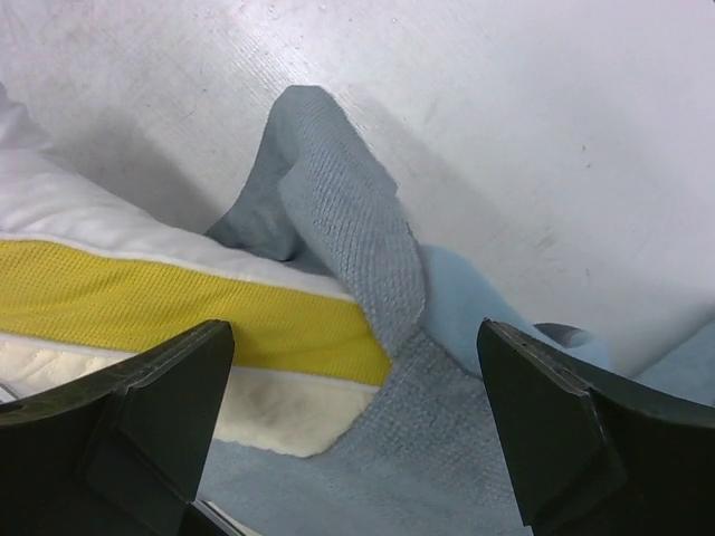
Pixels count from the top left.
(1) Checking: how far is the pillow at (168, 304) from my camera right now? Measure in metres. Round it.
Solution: 0.15 metres
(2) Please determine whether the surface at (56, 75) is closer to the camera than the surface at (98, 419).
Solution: No
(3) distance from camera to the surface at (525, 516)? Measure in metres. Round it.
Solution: 0.11 metres
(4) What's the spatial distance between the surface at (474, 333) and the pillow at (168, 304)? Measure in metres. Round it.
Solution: 0.11 metres
